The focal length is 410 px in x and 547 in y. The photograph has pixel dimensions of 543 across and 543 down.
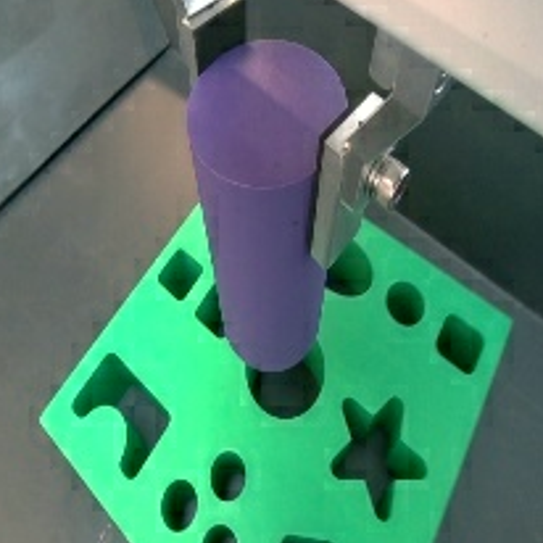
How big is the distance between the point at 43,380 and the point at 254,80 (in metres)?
0.295

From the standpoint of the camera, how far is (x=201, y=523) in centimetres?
24.2

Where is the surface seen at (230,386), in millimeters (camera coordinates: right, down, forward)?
(-27, 57, 274)

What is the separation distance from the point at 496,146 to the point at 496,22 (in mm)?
263

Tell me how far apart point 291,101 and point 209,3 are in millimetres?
37

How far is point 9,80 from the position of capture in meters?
0.405

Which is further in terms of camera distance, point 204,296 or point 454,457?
point 204,296

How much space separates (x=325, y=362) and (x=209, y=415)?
0.081 metres

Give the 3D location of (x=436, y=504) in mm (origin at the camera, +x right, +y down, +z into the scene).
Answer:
(95, 101, 242)

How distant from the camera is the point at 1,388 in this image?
33.1cm

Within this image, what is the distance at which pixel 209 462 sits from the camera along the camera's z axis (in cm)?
25.5

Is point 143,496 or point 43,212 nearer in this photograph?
point 143,496

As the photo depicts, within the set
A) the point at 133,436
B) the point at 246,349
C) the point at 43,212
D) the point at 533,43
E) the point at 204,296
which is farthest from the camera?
the point at 43,212

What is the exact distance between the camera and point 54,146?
42.6 centimetres

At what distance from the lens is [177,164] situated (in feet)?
1.365

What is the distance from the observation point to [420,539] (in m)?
0.235

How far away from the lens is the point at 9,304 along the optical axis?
1.185 ft

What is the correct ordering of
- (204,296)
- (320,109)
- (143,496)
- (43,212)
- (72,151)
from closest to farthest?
(320,109) → (143,496) → (204,296) → (43,212) → (72,151)

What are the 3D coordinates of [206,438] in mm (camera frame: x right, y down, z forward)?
(-41, 80, 261)

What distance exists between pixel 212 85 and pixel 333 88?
0.126ft

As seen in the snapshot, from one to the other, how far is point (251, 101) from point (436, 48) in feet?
0.216

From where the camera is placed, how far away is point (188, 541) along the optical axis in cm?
23.8
